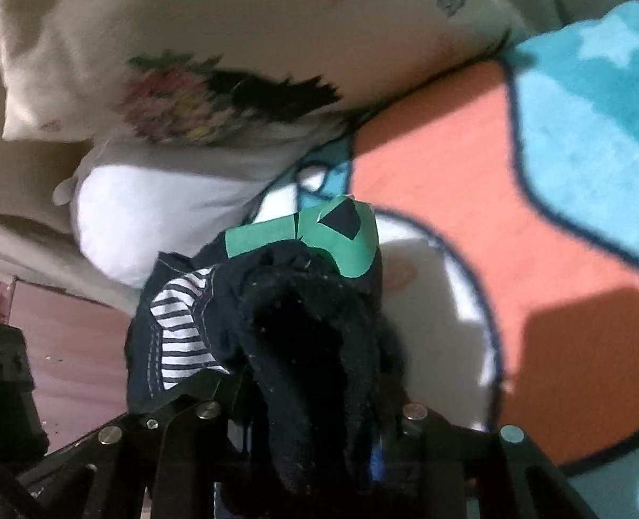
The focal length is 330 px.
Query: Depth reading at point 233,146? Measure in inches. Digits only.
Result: 11.3
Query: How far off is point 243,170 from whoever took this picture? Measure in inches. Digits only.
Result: 11.8
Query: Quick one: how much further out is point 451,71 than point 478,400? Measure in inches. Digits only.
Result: 2.4
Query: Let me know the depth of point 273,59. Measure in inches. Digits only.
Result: 6.2
